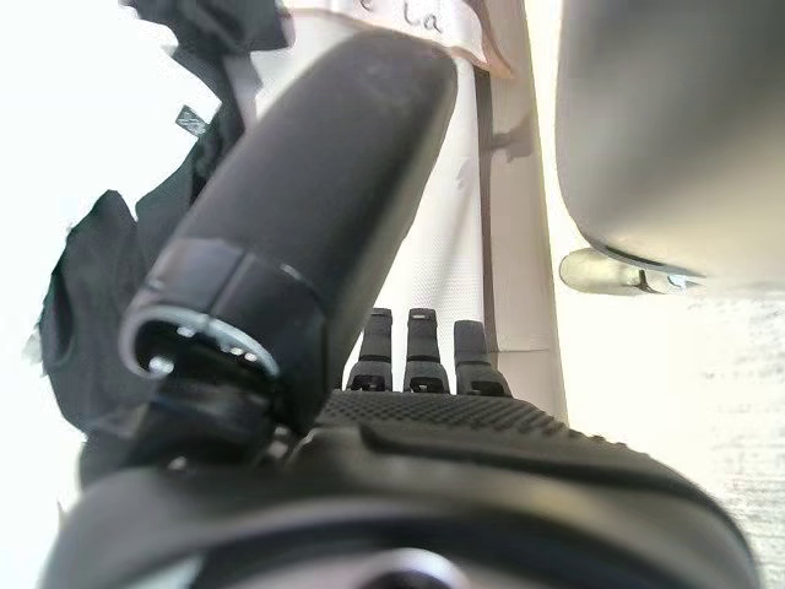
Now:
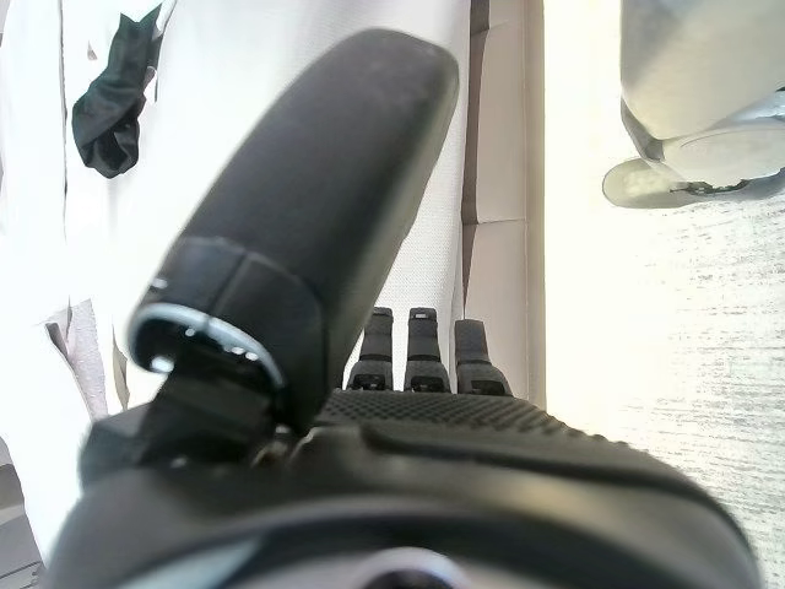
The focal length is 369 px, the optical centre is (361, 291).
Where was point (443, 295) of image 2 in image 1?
hidden
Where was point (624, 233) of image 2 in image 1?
[622, 327]
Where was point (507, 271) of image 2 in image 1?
[532, 402]
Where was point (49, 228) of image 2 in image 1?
out of view
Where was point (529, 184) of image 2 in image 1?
[546, 308]
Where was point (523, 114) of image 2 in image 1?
[535, 236]
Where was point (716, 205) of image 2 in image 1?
[712, 303]
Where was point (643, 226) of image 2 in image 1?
[640, 320]
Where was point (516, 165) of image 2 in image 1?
[533, 289]
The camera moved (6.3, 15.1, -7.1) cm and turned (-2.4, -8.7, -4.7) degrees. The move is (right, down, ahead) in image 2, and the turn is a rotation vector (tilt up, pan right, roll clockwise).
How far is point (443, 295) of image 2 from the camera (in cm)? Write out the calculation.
Match in image 1: hidden, so can't triangulate
Depth ≈ 46.0 cm
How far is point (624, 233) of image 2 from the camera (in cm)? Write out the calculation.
Match in image 1: (622, 327)
Lens distortion: small
With the camera's turn undone = (622, 327) rotated by (2.4, 8.7, 4.7) degrees = (711, 342)
Disparity in y = 342 - 233 = 109 px
Pixels from centre = 342 - 291 = 51 px
Depth = (focal length * move down - pixels from centre * move ahead) / disparity = (369 * 15.1 - 51 * (-7.1)) / 109 = (5571.9 - (-362.1)) / 109 = 5934 / 109 = 54.4 cm
